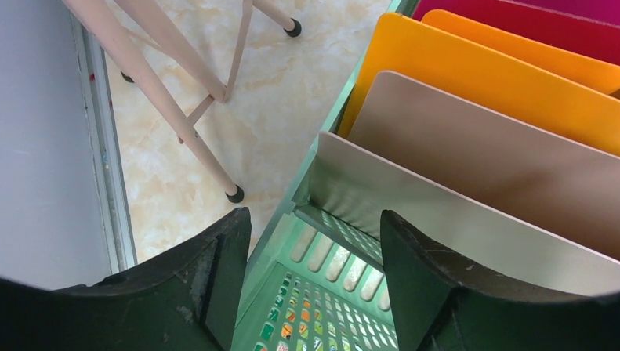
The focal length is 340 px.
which is nearer, the surface at column 508, row 73 or the surface at column 277, row 13
Answer: The surface at column 508, row 73.
Give me the range from the camera to the surface at column 385, row 304.
Answer: 15.7 inches.
The surface at column 362, row 45 is further than the surface at column 375, row 240 by how much?
Answer: 10.0 inches.
Depth of the surface at column 13, row 35 from the viewer?
Answer: 14.9 inches.
Give the 3D distance separating the surface at column 385, row 304 and the surface at column 508, row 73.
Answer: 13.5 inches.
Let me know the depth of the surface at column 562, row 287.
Answer: 4.7 inches.
